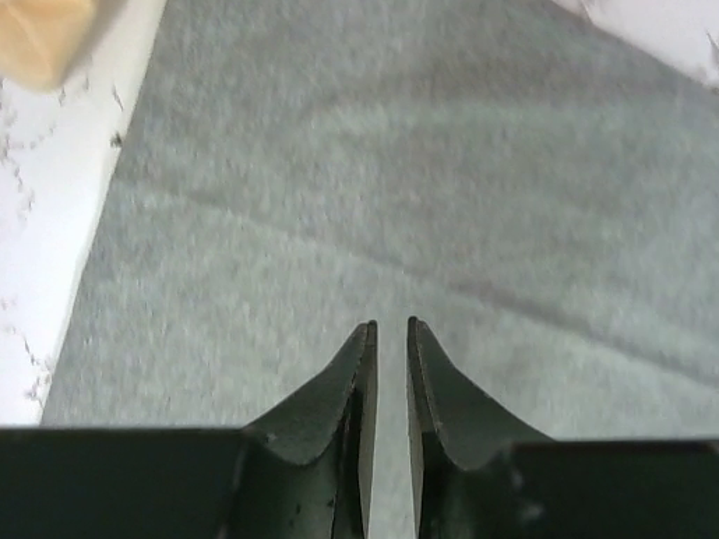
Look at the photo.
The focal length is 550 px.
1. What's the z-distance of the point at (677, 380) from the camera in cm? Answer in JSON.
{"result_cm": 27.1}
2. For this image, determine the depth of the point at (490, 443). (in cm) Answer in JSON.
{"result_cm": 7.1}
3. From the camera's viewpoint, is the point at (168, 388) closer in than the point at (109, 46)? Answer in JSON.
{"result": false}
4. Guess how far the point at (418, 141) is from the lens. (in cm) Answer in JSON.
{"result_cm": 23.1}
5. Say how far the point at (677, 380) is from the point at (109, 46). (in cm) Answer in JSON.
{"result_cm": 30.5}
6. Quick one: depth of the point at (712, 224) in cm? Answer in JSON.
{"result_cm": 24.4}
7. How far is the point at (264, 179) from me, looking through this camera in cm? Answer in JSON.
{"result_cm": 23.6}
